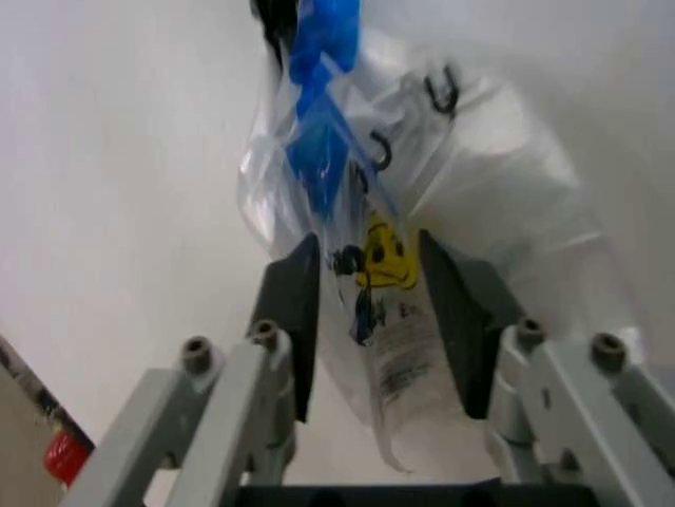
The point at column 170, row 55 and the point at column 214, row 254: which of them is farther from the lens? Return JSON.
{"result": "point at column 214, row 254"}
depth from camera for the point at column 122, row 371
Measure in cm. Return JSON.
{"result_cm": 63.6}
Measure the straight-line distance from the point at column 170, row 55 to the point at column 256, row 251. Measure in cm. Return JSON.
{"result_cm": 20.2}
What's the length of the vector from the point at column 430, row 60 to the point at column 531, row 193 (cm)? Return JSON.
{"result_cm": 12.5}
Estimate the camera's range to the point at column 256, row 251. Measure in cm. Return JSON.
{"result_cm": 46.0}
